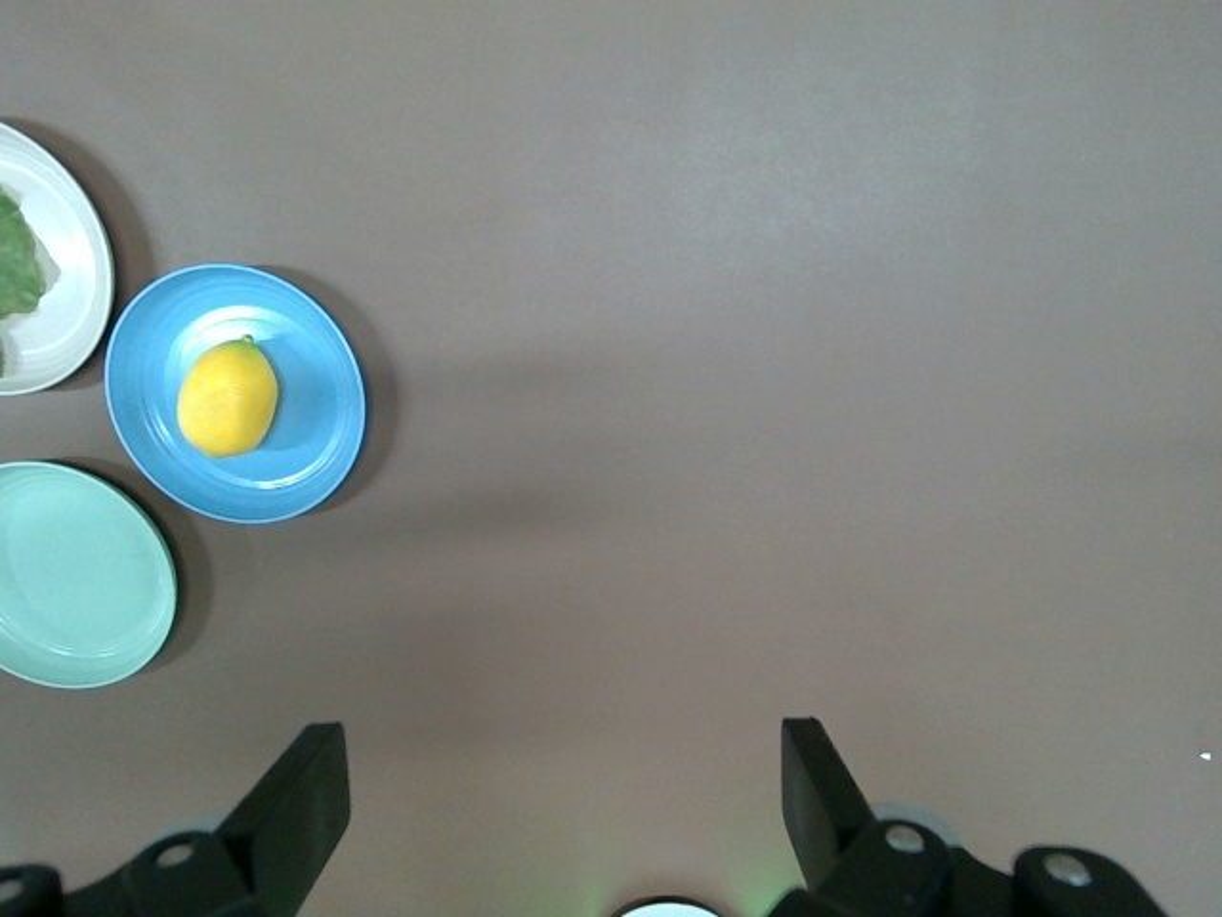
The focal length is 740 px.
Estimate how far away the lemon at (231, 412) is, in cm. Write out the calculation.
True size ≈ 7.4 cm
Edges: (210, 351), (244, 451)
Size in pixels = sqrt((244 - 210)^2 + (451 - 351)^2) = 106 px
Distance from the camera = focal length * true size / size in pixels = 740 * 7.4 / 106 = 51.7 cm
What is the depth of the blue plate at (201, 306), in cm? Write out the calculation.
True size ≈ 20.3 cm
Edges: (137, 295), (332, 490)
Size in pixels = sqrt((332 - 137)^2 + (490 - 295)^2) = 276 px
Distance from the camera = focal length * true size / size in pixels = 740 * 20.3 / 276 = 54.4 cm
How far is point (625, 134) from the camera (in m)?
0.533
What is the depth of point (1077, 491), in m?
0.583
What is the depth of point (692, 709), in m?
0.640
